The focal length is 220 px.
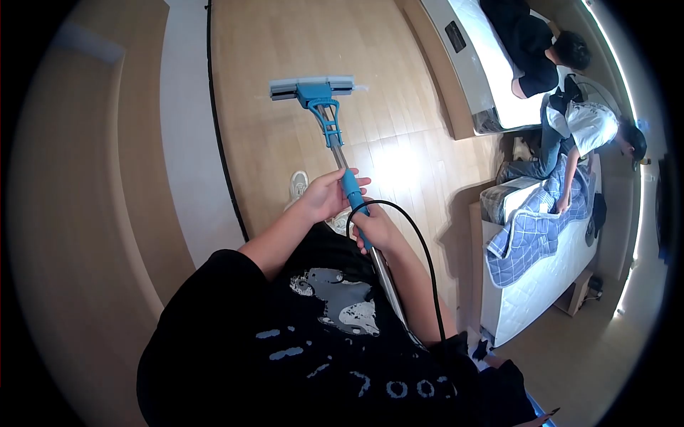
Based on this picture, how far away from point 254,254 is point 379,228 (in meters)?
0.22

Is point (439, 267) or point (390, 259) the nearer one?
point (390, 259)

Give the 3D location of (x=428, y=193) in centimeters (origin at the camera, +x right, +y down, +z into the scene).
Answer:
(61.7, -10.8, 143.6)

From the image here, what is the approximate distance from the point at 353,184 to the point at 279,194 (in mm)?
975

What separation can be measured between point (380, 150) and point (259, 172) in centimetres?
79.9

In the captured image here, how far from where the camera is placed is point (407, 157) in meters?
1.40

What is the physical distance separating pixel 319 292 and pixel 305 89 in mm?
578

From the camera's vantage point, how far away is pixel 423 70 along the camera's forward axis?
1.30 meters

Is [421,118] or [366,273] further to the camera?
[421,118]

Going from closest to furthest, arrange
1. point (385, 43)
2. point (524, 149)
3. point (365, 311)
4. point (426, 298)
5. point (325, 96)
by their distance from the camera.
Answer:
point (365, 311) < point (426, 298) < point (325, 96) < point (385, 43) < point (524, 149)

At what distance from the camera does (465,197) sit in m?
1.48

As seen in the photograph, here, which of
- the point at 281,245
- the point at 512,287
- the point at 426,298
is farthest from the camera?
the point at 512,287

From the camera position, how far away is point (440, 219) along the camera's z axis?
1.47 m

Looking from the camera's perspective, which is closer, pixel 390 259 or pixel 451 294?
pixel 390 259

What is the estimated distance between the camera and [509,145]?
1.44 meters

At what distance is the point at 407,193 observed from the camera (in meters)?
1.44

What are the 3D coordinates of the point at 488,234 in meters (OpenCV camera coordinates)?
(0.946, 0.158, 1.164)

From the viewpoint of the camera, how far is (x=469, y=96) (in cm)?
103.9

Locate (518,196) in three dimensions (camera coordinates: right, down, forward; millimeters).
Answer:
(1012, -74, 939)

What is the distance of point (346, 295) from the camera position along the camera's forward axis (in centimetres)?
32.6

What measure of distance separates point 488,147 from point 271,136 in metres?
1.68

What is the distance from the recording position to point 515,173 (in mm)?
1300

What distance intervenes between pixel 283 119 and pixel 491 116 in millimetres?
1261
